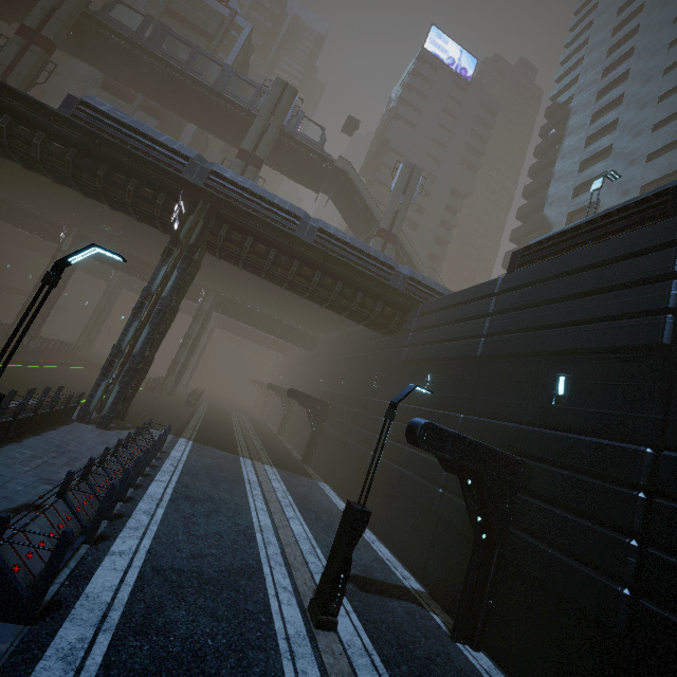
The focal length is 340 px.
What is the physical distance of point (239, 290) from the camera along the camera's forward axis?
107 ft

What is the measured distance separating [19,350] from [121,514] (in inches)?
1179

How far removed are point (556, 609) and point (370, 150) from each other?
218 feet

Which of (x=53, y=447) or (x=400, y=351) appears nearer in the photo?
(x=53, y=447)

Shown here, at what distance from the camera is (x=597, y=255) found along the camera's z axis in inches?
404

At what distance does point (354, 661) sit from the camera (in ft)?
21.7

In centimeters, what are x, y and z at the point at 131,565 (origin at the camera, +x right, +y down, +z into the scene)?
(-422, 463, 691)

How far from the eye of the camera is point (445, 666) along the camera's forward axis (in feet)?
24.6

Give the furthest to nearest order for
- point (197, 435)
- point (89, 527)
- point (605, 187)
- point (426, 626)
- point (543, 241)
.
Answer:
point (605, 187)
point (197, 435)
point (543, 241)
point (426, 626)
point (89, 527)

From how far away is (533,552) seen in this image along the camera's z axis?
844 centimetres

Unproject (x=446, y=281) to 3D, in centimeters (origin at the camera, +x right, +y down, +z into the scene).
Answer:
(2472, -1290, 7719)

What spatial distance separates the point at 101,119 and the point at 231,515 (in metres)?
18.0

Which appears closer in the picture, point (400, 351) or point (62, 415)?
point (62, 415)

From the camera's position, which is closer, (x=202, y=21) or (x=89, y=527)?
(x=89, y=527)

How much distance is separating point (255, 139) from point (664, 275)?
30178 millimetres

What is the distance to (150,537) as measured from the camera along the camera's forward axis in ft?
26.7

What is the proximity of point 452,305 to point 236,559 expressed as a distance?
1352 cm

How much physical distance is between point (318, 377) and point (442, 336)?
19.7 metres

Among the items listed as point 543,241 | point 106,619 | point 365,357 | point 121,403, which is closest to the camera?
point 106,619

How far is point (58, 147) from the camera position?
15.3 metres

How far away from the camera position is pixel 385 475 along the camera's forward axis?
15773 mm

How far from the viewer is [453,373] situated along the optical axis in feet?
48.0

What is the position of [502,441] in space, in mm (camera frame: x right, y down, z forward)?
(5155, 3233, 10609)
